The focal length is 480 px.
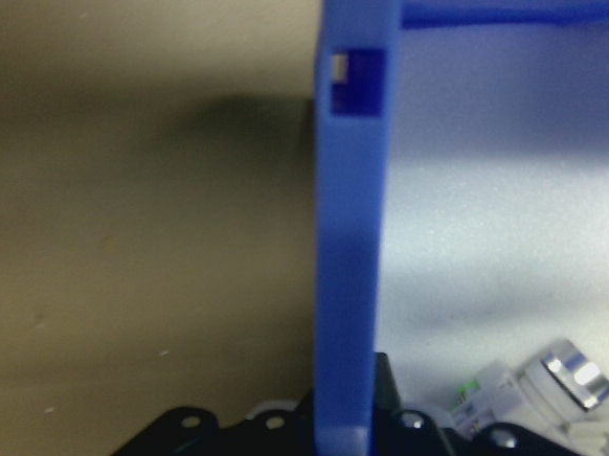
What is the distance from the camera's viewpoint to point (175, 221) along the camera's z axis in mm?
260

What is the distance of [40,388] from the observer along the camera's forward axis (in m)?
0.278

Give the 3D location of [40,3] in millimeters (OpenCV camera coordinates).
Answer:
(-128, -109, 235)

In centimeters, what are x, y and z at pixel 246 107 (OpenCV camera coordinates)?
(-3.0, -6.2, 25.0)

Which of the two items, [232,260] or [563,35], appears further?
[232,260]

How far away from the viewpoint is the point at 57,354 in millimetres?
274

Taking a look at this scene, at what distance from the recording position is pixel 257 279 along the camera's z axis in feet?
0.884

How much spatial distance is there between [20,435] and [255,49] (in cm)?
25.8

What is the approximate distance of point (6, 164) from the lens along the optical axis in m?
0.251

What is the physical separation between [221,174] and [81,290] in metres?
0.101

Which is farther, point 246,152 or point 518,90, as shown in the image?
point 246,152

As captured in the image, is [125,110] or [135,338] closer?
[125,110]

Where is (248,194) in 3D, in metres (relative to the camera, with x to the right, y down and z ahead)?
(-0.030, -0.018, 0.259)

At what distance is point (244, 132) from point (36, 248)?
5.04 inches

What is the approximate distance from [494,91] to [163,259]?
0.609ft

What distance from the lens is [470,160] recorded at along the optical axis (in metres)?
0.220

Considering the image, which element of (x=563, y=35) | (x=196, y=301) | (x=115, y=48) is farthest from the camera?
(x=196, y=301)

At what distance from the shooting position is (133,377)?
27.9 centimetres

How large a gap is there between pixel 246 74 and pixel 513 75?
12.7cm

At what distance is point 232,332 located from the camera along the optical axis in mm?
275

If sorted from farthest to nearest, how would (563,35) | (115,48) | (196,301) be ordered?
(196,301), (115,48), (563,35)

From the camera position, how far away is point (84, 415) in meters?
0.283

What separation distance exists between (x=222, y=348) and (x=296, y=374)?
4.5 cm
